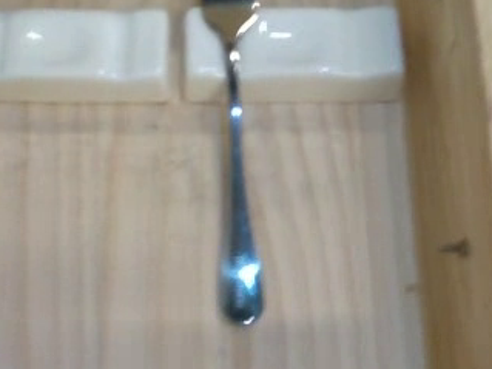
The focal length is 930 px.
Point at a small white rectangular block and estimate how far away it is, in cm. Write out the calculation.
Position in the image: (42, 56)
Edge pixels: (58, 102), (59, 10)
Size in the image = √((59 - 58)² + (102 - 10)²) = 92 px
True size ≈ 4.4 cm
Distance from the camera = focal length × true size / size in the image = 930 × 4.4 / 92 = 44.5 cm
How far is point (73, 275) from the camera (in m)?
0.43
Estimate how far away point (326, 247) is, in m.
0.43
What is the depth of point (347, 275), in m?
0.43
